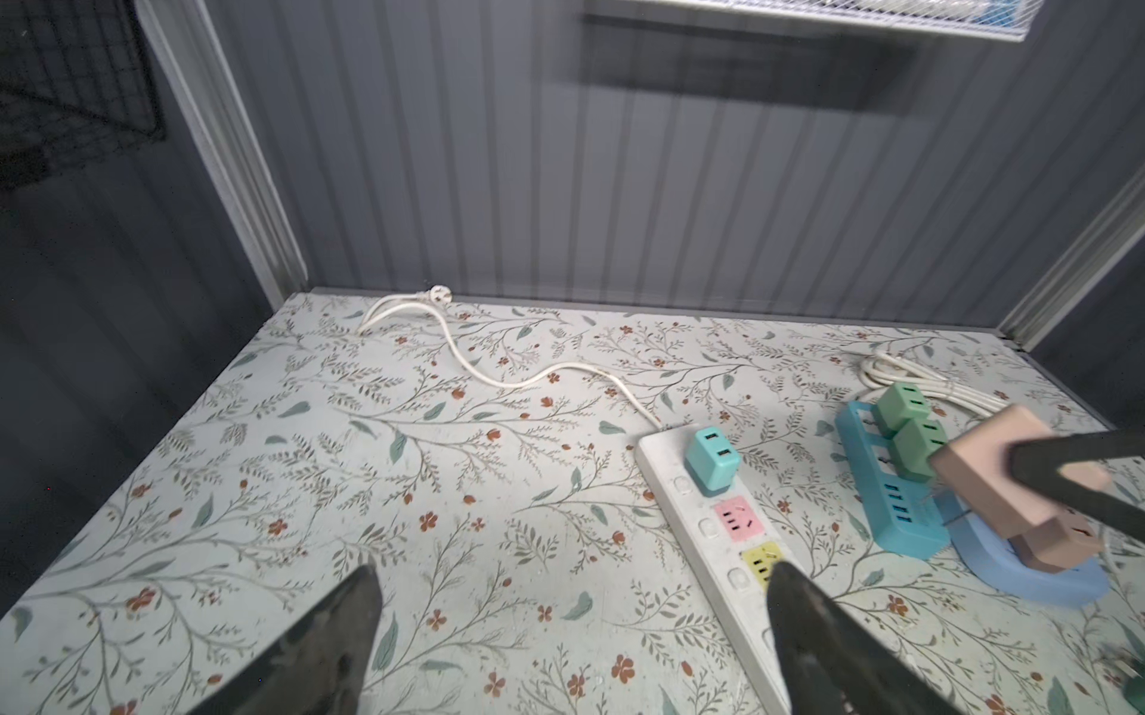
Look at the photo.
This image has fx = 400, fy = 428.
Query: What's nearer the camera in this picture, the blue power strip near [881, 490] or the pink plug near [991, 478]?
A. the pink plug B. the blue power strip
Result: A
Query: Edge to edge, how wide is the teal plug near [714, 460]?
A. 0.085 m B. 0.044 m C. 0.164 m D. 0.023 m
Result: B
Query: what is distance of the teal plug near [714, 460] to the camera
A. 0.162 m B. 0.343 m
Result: B
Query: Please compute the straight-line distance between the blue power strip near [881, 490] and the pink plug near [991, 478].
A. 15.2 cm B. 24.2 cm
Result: B
